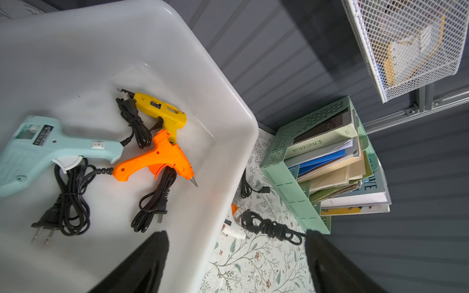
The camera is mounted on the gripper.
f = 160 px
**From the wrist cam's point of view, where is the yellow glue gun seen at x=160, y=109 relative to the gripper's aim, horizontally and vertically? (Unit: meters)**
Translate 0.149 meters left and 0.001 meters up.

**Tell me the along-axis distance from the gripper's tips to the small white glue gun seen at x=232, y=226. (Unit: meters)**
The small white glue gun seen at x=232, y=226 is 0.200 meters ahead.

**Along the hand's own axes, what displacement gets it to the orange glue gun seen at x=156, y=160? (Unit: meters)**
The TCP reaches the orange glue gun seen at x=156, y=160 after a tool-frame translation of 0.136 meters left, 0.063 meters down and 0.185 meters forward.

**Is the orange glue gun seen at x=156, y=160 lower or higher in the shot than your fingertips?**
The orange glue gun seen at x=156, y=160 is higher in the shot.

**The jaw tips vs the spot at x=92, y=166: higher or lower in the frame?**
In the frame, the jaw tips appear lower than the spot at x=92, y=166.

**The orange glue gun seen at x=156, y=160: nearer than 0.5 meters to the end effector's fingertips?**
Yes

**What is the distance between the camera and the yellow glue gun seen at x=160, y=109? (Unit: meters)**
Depth: 0.332 meters.

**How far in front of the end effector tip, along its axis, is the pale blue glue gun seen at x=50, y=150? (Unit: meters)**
0.126 meters in the pointing direction.

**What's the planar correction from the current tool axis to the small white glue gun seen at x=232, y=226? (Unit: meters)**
Aligning the claw with the small white glue gun seen at x=232, y=226 in gripper coordinates takes 0.003 meters left and 0.242 meters down.

